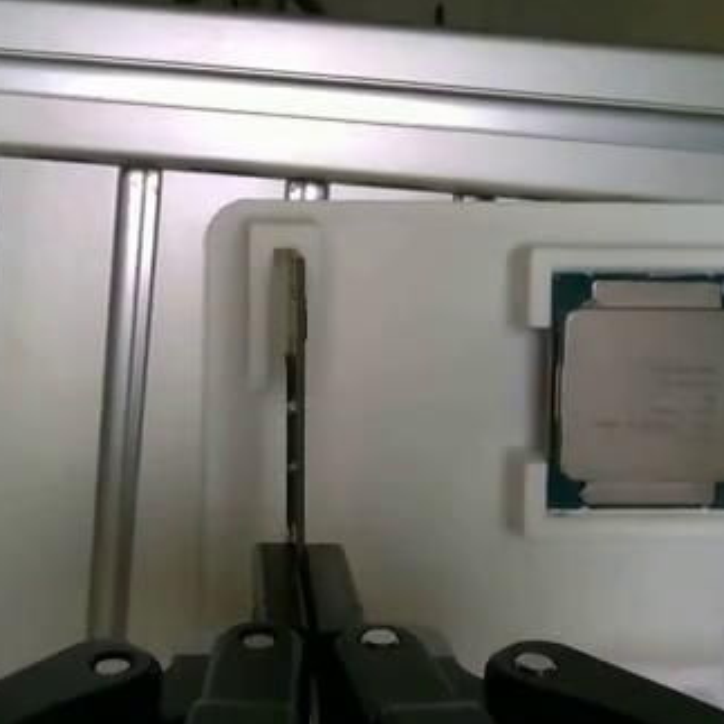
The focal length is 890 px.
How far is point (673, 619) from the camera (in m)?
0.204
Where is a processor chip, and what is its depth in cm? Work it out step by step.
Location: (653, 377)
Endpoints: (650, 505), (654, 276)
Span in pixels = √((654 − 650)² + (505 − 276)²) = 229 px
True span ≈ 5.0 cm
Depth = focal length × true span / span in pixels = 890 × 5.0 / 229 = 19.4 cm
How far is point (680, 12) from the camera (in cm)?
105.3
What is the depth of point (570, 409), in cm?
19.3
